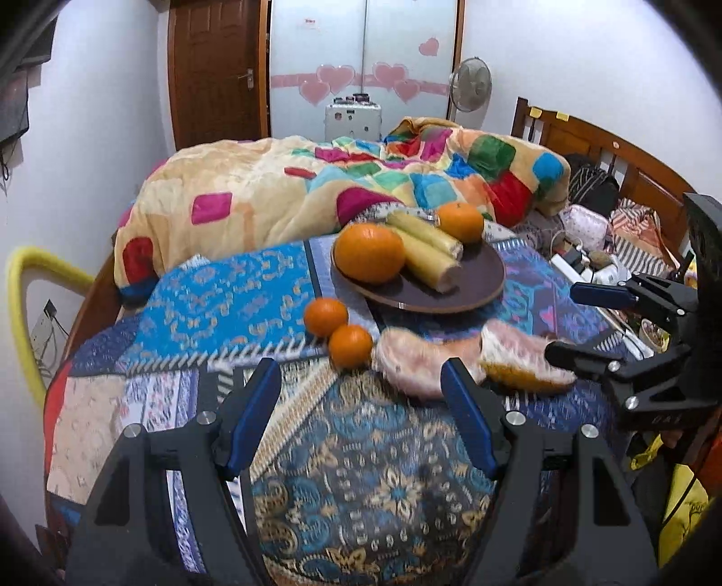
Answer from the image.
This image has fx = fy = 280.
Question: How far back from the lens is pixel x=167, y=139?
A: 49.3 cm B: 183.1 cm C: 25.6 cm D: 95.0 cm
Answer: B

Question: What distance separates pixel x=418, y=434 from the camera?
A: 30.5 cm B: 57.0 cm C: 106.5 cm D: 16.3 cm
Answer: D

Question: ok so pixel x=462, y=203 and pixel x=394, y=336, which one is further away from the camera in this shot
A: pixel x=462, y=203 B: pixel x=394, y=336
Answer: A

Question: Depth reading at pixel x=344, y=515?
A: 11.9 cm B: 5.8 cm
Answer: A

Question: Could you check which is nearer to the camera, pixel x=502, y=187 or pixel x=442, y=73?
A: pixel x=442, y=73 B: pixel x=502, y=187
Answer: B

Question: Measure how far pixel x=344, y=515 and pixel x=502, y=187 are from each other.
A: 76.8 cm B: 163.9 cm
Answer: A

